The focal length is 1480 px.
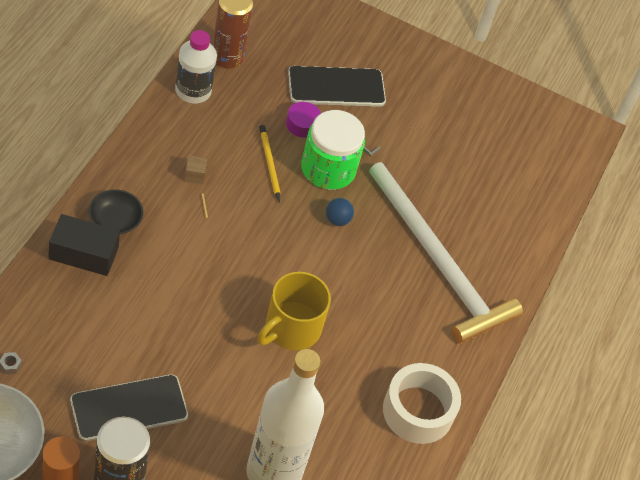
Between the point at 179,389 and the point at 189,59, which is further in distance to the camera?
the point at 189,59

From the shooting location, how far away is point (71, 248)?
208.2 cm

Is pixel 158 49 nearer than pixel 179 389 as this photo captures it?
No

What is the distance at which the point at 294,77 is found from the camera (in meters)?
2.37

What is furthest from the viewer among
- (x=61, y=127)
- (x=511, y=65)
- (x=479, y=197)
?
(x=511, y=65)

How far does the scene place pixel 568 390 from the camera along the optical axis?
2.92m

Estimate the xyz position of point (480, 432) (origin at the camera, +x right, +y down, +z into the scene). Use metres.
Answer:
(0.308, 0.369, 2.835)

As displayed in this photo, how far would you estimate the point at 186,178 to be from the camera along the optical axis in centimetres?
222.5

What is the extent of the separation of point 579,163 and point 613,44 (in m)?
1.19

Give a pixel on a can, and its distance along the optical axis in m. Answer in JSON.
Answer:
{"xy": [122, 450], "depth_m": 1.834}

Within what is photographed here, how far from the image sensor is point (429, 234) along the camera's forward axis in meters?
2.22

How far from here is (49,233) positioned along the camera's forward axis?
7.031ft

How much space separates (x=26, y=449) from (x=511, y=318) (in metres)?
0.72

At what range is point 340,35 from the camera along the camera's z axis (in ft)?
8.04

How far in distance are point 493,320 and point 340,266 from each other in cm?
23.9

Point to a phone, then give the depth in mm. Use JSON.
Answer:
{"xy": [131, 401], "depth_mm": 2001}

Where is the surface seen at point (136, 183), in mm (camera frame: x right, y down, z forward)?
(-275, -85, 2217)

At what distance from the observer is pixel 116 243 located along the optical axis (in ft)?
6.93

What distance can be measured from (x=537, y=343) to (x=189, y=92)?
1.03 m
